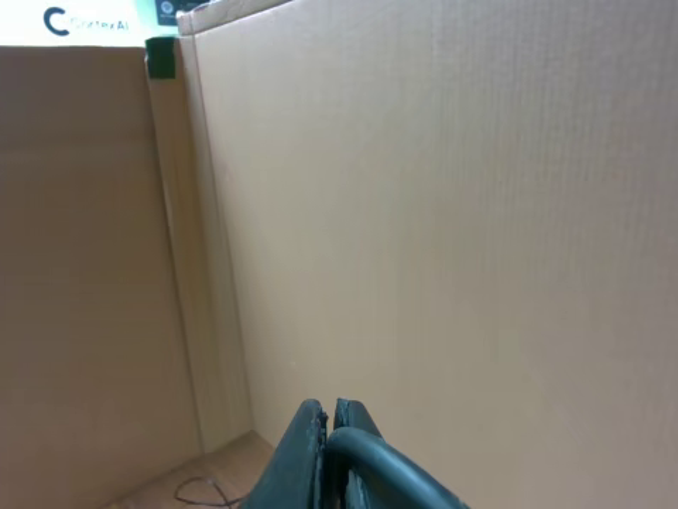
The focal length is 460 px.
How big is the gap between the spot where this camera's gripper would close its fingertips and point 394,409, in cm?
51.2

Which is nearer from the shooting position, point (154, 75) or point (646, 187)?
point (646, 187)

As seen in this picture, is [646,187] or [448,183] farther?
[448,183]

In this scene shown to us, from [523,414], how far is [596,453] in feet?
0.217

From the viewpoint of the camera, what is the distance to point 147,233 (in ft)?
2.486

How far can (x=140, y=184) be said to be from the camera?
2.416ft

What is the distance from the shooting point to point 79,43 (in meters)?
0.655

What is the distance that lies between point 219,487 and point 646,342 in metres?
0.745

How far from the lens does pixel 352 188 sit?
53.4 centimetres

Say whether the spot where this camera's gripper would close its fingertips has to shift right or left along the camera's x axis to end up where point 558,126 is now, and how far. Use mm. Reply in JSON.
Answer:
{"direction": "right", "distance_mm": 167}

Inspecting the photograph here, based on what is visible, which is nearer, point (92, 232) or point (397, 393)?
point (397, 393)

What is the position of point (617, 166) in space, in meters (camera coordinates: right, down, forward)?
(0.196, -0.062, 0.321)

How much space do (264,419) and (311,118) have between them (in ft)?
1.970

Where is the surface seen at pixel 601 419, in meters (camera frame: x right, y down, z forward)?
(0.215, 0.135, 0.374)

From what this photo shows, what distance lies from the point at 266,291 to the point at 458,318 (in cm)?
38.0

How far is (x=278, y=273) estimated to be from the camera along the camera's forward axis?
2.331 feet

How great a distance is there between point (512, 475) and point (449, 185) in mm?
297

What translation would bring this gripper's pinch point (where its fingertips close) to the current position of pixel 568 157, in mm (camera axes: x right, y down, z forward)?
(174, -108, 250)

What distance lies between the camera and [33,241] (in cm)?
66.1

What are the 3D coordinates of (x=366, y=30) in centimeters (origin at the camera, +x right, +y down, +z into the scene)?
(2.8, -22.6, 46.1)

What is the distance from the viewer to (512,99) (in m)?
0.367

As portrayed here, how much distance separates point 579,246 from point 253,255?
20.40 inches

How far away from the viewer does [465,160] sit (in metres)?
0.412

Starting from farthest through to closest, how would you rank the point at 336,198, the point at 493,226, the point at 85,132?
the point at 85,132 → the point at 336,198 → the point at 493,226

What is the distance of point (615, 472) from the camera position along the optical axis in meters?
0.376

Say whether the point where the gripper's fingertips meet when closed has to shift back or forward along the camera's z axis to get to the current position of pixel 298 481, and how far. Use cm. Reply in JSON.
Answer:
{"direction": "back", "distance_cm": 3.4}

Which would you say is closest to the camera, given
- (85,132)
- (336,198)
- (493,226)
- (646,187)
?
(646,187)
